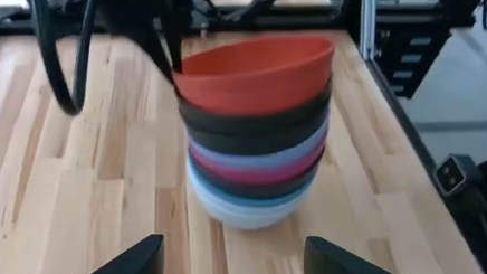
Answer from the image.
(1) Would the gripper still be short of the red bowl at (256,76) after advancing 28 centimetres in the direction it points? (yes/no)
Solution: no
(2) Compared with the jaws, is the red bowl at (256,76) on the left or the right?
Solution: right
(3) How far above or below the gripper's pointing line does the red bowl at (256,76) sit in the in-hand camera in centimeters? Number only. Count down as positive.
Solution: -4
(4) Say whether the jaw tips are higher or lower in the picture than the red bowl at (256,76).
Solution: lower
